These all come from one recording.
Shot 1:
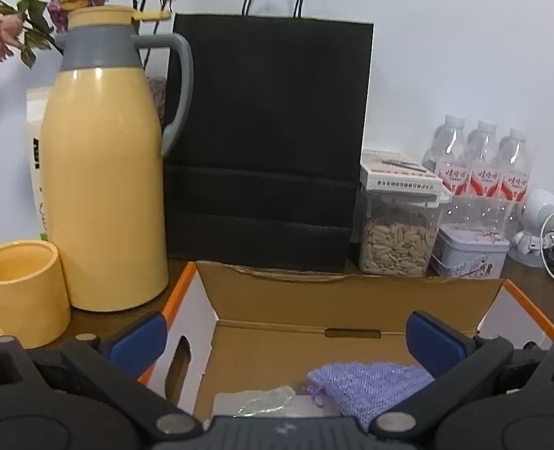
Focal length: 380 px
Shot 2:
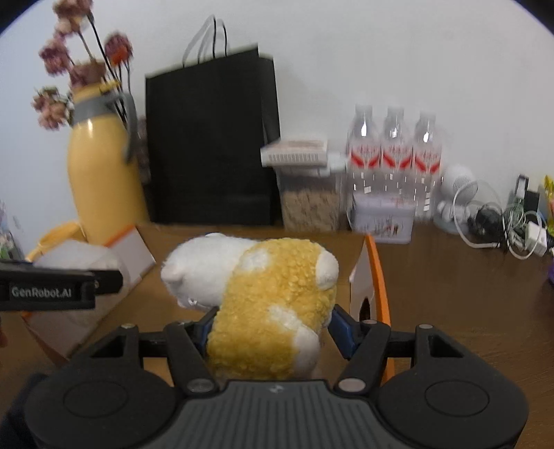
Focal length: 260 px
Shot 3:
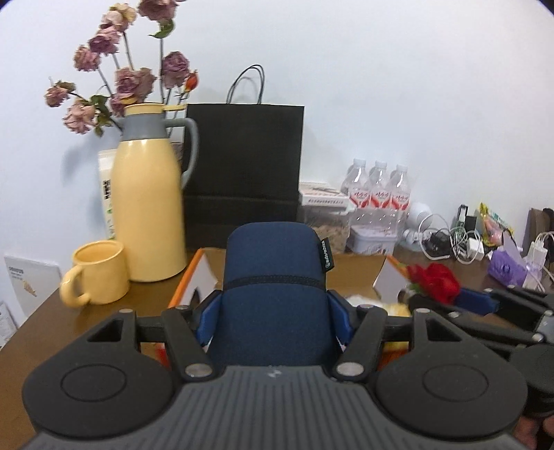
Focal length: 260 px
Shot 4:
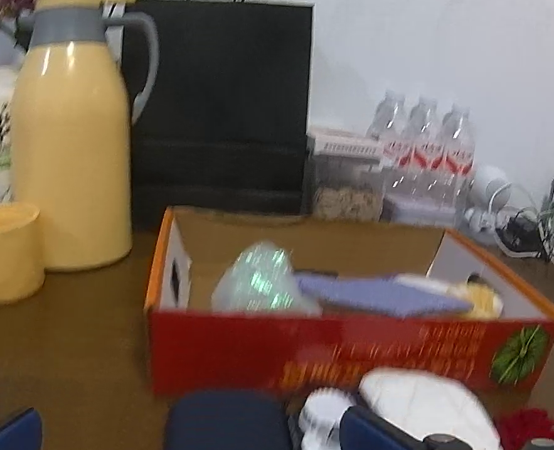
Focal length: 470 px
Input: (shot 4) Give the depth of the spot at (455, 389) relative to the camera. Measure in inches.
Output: 11.3 inches
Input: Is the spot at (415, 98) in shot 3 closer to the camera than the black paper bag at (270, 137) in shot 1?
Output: no
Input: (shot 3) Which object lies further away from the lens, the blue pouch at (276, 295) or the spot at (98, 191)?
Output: the spot at (98, 191)
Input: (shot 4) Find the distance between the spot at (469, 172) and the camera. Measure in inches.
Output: 30.0 inches
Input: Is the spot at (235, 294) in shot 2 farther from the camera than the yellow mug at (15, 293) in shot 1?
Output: no
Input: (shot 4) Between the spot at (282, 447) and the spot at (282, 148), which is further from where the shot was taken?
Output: the spot at (282, 148)
